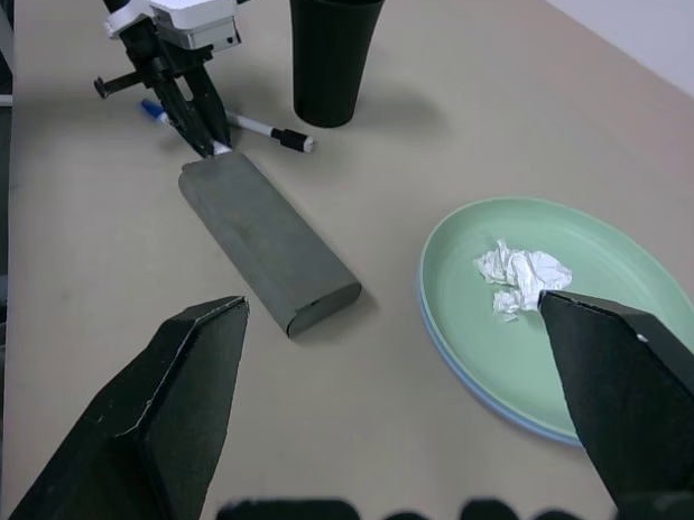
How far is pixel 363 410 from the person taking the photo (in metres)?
0.253

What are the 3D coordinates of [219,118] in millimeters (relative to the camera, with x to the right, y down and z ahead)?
(-106, -118, 368)

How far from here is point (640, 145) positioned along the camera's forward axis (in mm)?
487

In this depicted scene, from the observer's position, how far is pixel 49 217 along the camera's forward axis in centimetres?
30.9

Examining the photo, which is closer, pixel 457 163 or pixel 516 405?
pixel 516 405

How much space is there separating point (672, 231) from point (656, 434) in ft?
1.387

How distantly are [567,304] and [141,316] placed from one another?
0.822 ft

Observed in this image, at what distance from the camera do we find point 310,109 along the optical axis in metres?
0.408

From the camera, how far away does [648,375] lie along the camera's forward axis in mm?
68

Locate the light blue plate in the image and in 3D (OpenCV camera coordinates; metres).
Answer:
(462, 358), at (0.071, 0.061, 0.274)

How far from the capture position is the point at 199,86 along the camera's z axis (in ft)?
1.176

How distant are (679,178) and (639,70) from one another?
23.9 cm

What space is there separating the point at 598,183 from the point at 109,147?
0.444 metres

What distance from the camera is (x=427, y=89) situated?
492mm

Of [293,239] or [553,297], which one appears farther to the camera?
[293,239]

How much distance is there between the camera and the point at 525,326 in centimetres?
29.7

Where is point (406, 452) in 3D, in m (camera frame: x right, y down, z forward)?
(0.033, 0.105, 0.242)

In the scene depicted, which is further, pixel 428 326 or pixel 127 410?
pixel 428 326
